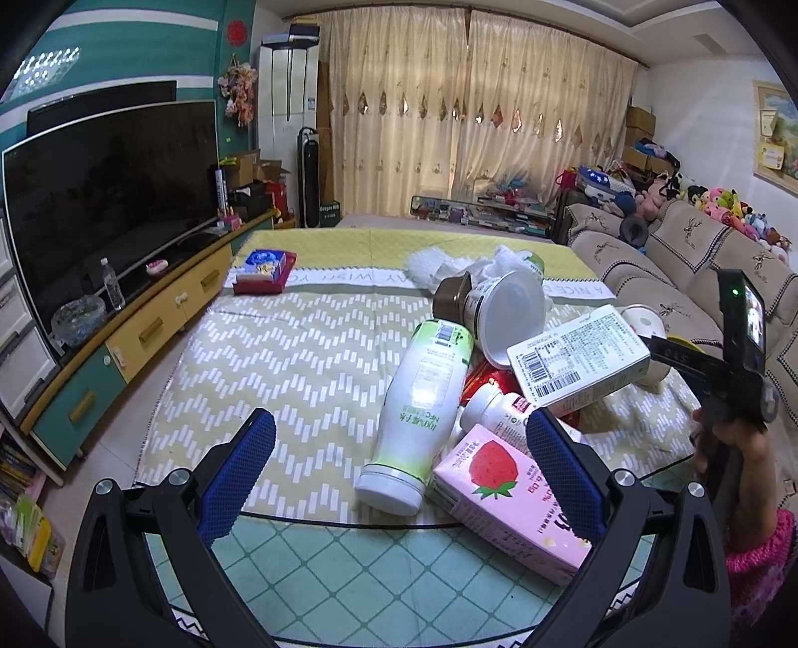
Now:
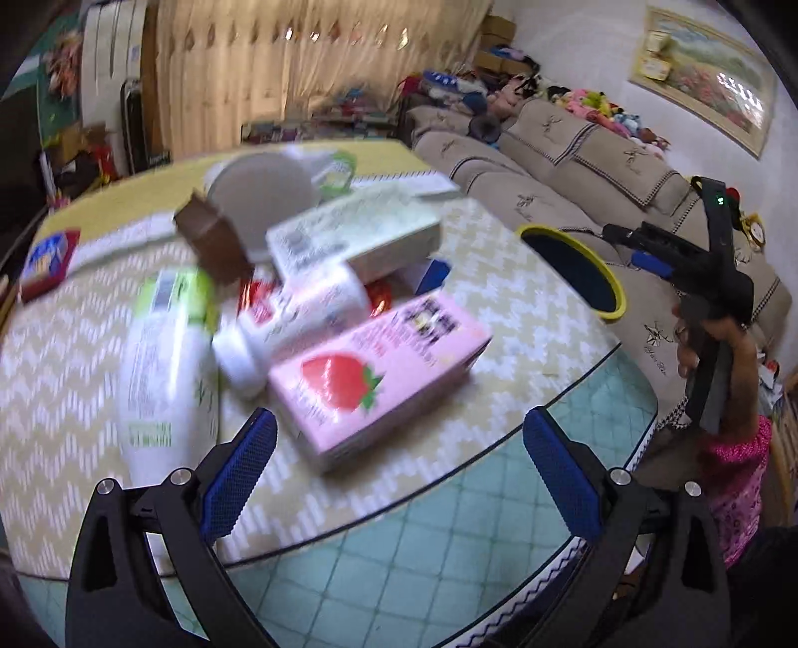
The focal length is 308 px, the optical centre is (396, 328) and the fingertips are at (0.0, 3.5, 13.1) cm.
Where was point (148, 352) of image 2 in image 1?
[428, 369]
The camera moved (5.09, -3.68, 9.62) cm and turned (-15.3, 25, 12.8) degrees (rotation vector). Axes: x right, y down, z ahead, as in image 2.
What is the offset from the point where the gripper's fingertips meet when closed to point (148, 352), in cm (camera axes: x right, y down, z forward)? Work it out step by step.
Same point in image 1: (428, 369)
Lens distortion: too large to triangulate
Depth by eye: about 12.0 cm
Right of the camera: about -12.8 cm
Down from the camera: about 1.2 cm
Offset = (right, down, depth) - fingertips = (-12.8, 1.2, 12.0) - (0.0, 3.5, 13.1) = (-12.8, -2.3, -1.1) cm
Between the fingers? no
